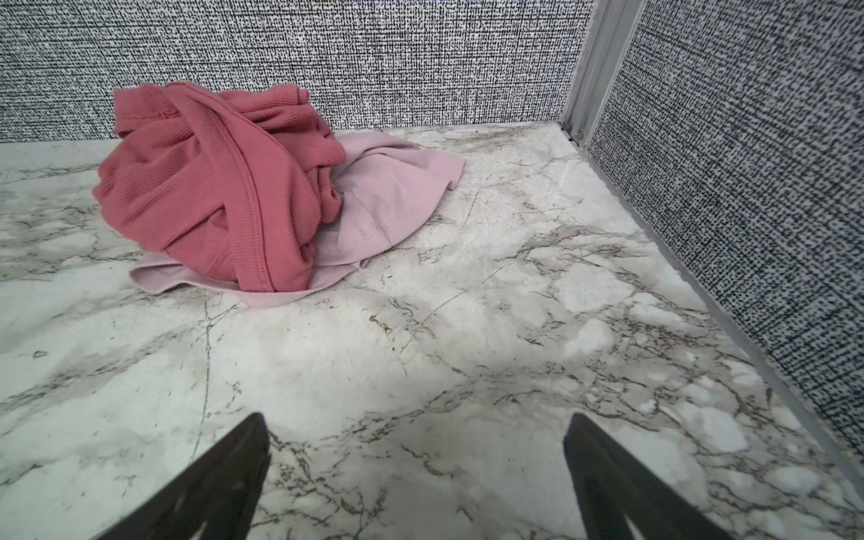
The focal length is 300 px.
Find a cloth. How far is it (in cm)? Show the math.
Location: (214, 188)
Endpoints: (111, 153), (340, 203)
Size in the image = sqrt((340 - 111)^2 + (203 - 153)^2) = 234 px
Real size ≈ 15.0 cm
Depth = focal length * real size / size in the image = 300 * 15.0 / 234 = 19.2 cm
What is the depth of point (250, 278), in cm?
18.6
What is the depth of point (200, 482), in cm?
6.7
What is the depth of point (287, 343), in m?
0.195
